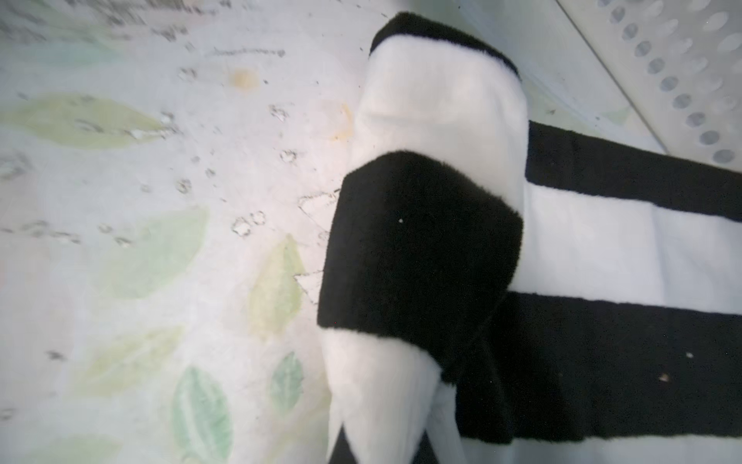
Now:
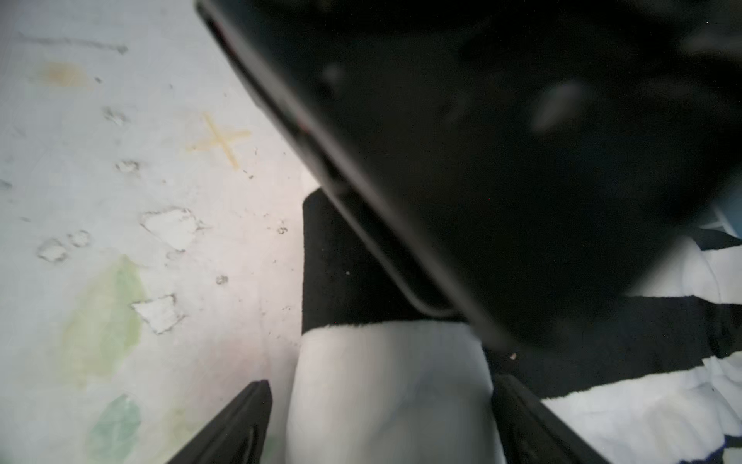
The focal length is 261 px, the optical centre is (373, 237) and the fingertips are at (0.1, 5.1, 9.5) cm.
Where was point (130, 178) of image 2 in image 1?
[290, 167]
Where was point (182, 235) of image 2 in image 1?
[329, 217]
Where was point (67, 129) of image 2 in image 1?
[246, 126]
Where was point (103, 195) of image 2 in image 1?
[272, 181]
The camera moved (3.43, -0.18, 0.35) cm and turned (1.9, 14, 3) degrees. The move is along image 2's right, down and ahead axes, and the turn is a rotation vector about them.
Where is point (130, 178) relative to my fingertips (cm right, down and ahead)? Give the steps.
Same point in image 1: (290, 167)
Lens distortion: small
Without the rotation = (290, 167) rotated by (-1.9, -14, -3) degrees = (209, 175)
Disparity in x = 209 − 130 = 79 px
Pixels from centre = 209 − 373 = -164 px
Depth = (focal length × move right − pixels from centre × move ahead) ÷ disparity = (261 × 3.43 − (-164) × 0.35) ÷ 79 = (895.23 − (-57.4)) ÷ 79 = 952.63 ÷ 79 = 12.1 cm
Right of the camera = (x − centre x) × depth ÷ focal length = (130 − 373) × 12.1 ÷ 261 = -11.3 cm
Down from the camera = (y − centre y) × depth ÷ focal length = (178 − 237) × 12.1 ÷ 261 = -2.7 cm
From the fingertips = (right, down, depth) − fingertips = (-11.3, -2.7, 12.1) − (0.1, 5.1, 9.5) = (-11.4, -7.8, 2.6) cm
Would the fingertips close on that exact spot? no
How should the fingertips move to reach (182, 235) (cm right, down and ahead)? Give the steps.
Same point in image 1: (329, 217)
Lens distortion: small
Without the rotation = (329, 217) rotated by (-1.9, -14, -3) degrees = (258, 229)
Disparity in x = 258 − 182 = 76 px
Pixels from centre = 258 − 373 = -115 px
Depth = (focal length × move right − pixels from centre × move ahead) ÷ disparity = (261 × 3.43 − (-115) × 0.35) ÷ 76 = (895.23 − (-40.25)) ÷ 76 = 935.48 ÷ 76 = 12.3 cm
Right of the camera = (x − centre x) × depth ÷ focal length = (182 − 373) × 12.3 ÷ 261 = -9.0 cm
Down from the camera = (y − centre y) × depth ÷ focal length = (235 − 237) × 12.3 ÷ 261 = -0.1 cm
From the fingertips = (right, down, depth) − fingertips = (-9.0, -0.1, 12.3) − (0.1, 5.1, 9.5) = (-9.1, -5.2, 2.8) cm
Would the fingertips close on that exact spot? no
